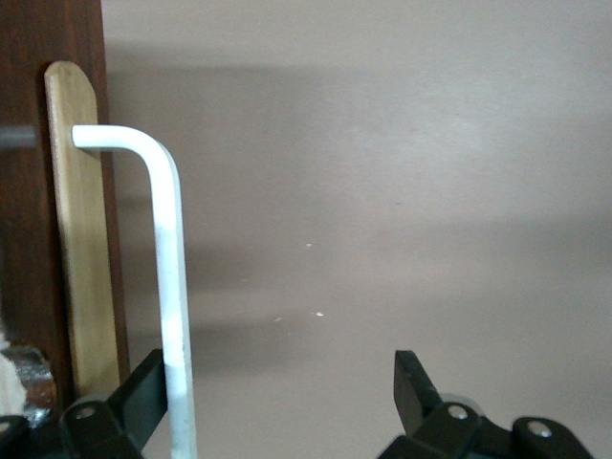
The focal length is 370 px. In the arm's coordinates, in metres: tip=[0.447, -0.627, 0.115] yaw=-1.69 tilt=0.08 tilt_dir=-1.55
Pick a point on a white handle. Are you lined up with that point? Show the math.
White handle: at (97, 136)
Going straight down, the gripper lands at: (282, 302)
Offset right in the picture ≈ -0.064 m
Offset up in the picture ≈ 0.101 m
Picture right, in the arm's axes = (cos(yaw), sin(yaw)) = (cos(-1.69), sin(-1.69)) = (-0.119, -0.993)
Picture up, in the arm's axes = (-sin(yaw), cos(yaw)) = (0.993, -0.119)
Move = offset right × picture right + offset up × picture up = -0.064 × (-0.119, -0.993) + 0.101 × (0.993, -0.119) = (0.108, 0.052) m
Target = tip + move = (0.447, -0.627) + (0.108, 0.052) = (0.555, -0.575) m
Distance to move = √(0.108² + 0.052²) = 0.120 m
Lined up (within 0.02 m)? 0.120 ≥ 0.02, so no
